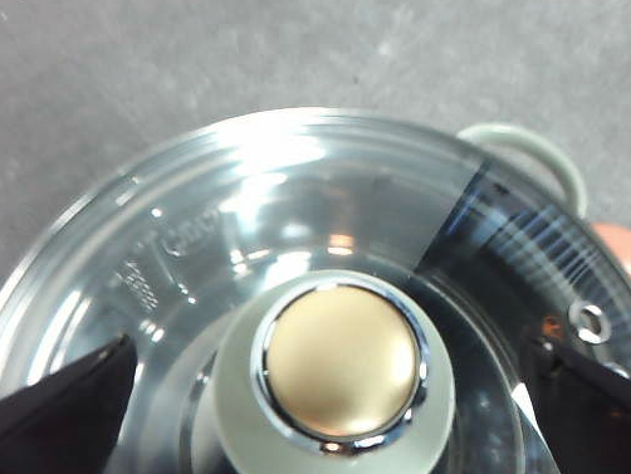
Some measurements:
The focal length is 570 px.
If this photo were printed as a transparency, would the pot @ (533,154) appear on the right or left when viewed face-up?
A. left
B. right
B
Which half of the picture (right or left) would you mask so that the part of the pot @ (533,154) stays visible?
A. right
B. left
B
